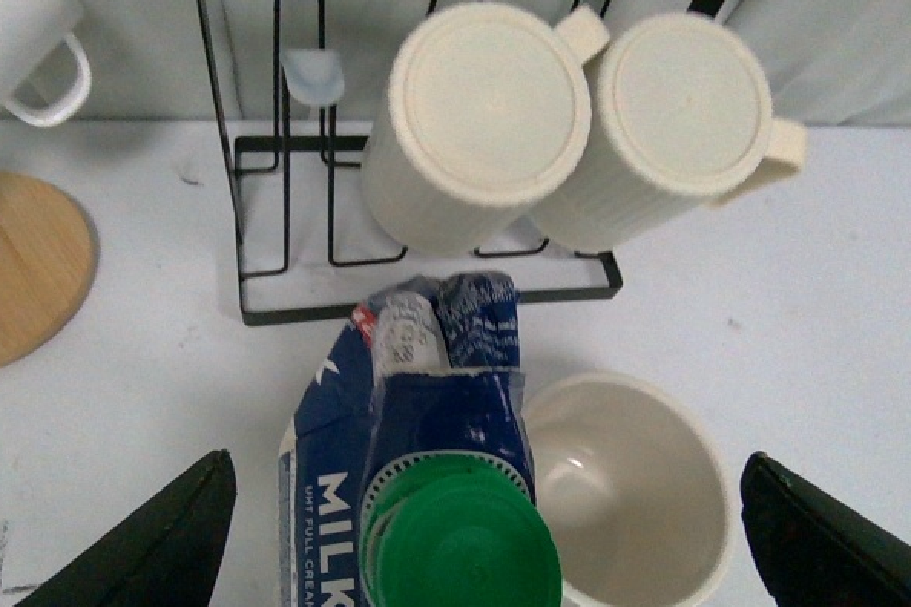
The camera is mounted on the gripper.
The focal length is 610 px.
1. Would packing the cup away shrink the tally of items right of the gripper in the camera's view? Return JSON.
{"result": "yes"}
2. Does the cup fall inside the left half of the frame? Return JSON.
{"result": "no"}
